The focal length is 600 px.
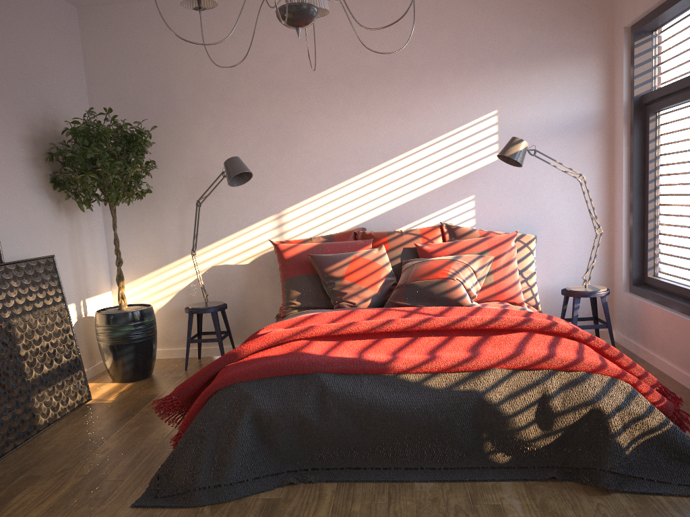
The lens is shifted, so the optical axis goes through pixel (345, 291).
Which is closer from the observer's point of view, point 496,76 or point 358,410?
point 358,410

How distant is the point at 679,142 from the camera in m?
3.92

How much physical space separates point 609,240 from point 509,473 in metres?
2.79

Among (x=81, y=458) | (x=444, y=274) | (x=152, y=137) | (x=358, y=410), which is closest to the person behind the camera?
(x=358, y=410)

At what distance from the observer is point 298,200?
192 inches

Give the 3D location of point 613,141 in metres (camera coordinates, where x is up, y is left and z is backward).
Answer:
(1.16, -2.07, -4.60)

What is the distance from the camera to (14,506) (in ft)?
8.66

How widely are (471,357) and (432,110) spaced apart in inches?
103

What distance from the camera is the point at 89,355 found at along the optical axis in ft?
15.4

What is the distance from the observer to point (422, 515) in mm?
2342

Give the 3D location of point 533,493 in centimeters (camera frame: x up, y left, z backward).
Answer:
(-83, -78, -246)

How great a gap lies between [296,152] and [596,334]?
2755 millimetres

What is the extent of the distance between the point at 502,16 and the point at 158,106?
2787mm

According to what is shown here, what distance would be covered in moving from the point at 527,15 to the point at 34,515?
4.53m

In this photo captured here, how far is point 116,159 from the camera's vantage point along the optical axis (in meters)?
4.19

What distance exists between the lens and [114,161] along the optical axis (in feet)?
13.4

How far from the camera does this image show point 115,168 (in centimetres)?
405

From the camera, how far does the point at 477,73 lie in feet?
15.1

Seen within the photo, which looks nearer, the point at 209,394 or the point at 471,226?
the point at 209,394

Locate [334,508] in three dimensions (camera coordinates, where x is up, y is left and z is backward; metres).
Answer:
(-0.89, 0.04, -2.44)

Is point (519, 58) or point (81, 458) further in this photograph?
point (519, 58)

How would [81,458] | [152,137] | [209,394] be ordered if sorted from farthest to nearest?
[152,137]
[81,458]
[209,394]

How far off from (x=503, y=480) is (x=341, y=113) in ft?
10.5
